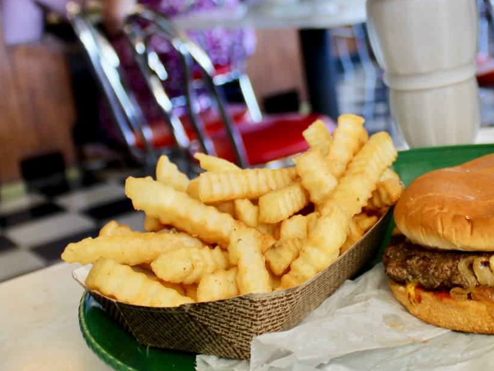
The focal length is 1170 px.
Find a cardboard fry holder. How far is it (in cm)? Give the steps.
Position in the image: (239, 311)
Opposite edges: (134, 338), (373, 259)
Apparent size = sqrt((373 - 134)^2 + (338 - 259)^2) = 252 px
True size: about 10.5 cm
Depth = focal length * true size / apparent size = 1170 * 10.5 / 252 = 48.8 cm
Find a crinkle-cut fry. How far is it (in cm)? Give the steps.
Position in the image: (127, 247)
Opposite edges: (60, 254), (199, 240)
Apparent size = sqrt((199 - 60)^2 + (254 - 240)^2) = 140 px
True size: about 6.2 cm
Depth = focal length * true size / apparent size = 1170 * 6.2 / 140 = 51.8 cm
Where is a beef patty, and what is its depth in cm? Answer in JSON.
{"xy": [449, 275], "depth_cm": 52.4}
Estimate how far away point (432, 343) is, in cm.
50.4
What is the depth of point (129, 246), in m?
0.523
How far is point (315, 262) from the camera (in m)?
0.499
